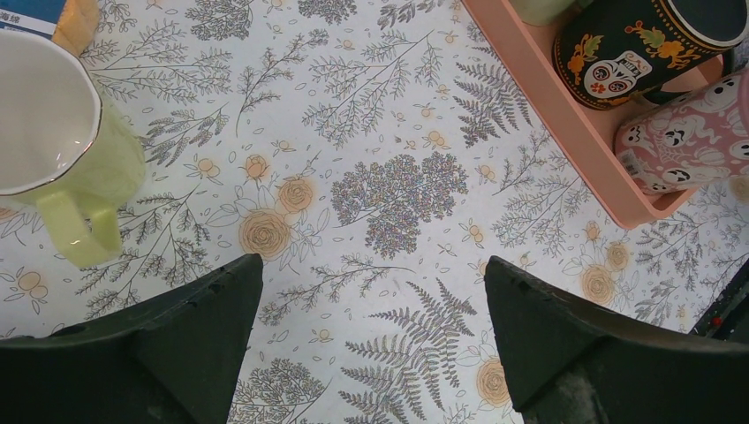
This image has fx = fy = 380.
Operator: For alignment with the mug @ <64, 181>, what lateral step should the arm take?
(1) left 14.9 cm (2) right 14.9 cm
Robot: (1)
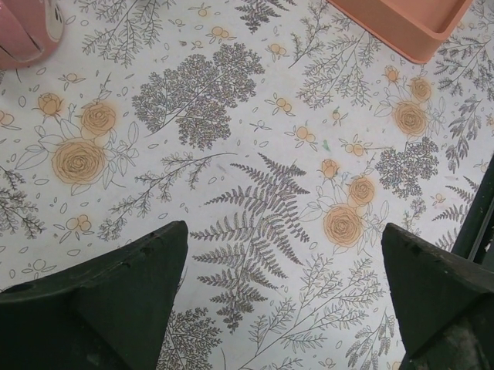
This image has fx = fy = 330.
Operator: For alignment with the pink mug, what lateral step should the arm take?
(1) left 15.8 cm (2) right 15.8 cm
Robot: (1)
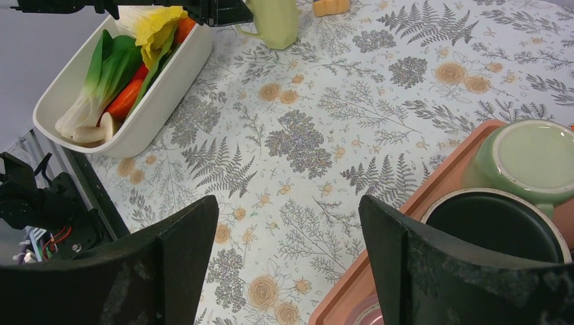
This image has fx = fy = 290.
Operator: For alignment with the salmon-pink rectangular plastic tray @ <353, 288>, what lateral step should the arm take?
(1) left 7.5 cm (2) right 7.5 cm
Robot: (2)
